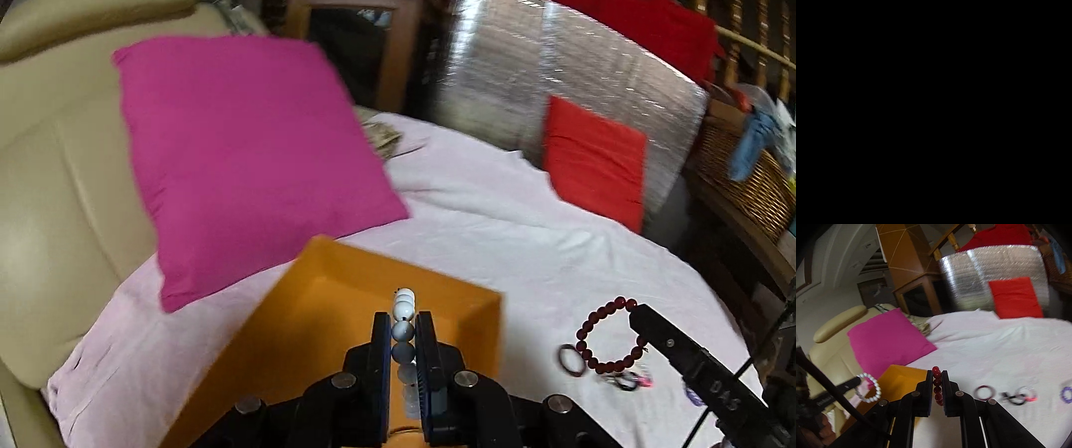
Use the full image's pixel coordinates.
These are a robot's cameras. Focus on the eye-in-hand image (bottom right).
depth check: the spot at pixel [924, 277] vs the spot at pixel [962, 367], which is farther The spot at pixel [924, 277].
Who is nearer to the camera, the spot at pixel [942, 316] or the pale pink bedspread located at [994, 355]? The pale pink bedspread located at [994, 355].
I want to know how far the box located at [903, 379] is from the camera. 37.5 centimeters.
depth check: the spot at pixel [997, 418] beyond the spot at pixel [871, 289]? No.
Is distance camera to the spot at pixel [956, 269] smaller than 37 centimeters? No.
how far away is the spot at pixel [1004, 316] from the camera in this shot 60.3 centimeters.
